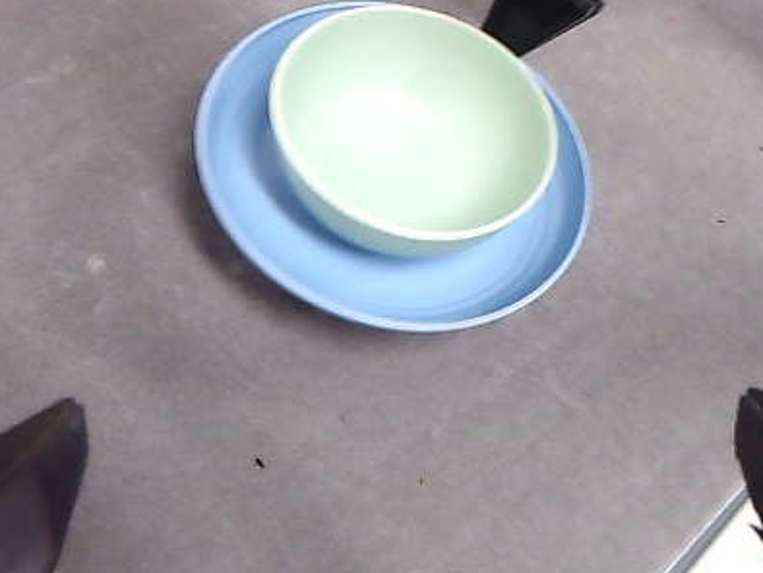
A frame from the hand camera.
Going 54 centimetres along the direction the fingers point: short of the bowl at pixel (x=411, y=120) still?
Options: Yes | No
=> No
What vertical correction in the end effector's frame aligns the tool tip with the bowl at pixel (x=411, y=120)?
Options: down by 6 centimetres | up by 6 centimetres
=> down by 6 centimetres
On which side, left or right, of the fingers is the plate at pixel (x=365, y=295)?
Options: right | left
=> left
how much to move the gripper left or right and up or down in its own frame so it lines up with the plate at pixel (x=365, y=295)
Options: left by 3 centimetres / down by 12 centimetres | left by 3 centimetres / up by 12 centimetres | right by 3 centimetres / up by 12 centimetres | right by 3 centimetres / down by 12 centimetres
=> left by 3 centimetres / down by 12 centimetres
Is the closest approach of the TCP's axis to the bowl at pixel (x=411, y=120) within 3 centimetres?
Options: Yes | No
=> No
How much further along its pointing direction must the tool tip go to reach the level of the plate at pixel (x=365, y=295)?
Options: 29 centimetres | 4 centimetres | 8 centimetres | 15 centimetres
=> 29 centimetres
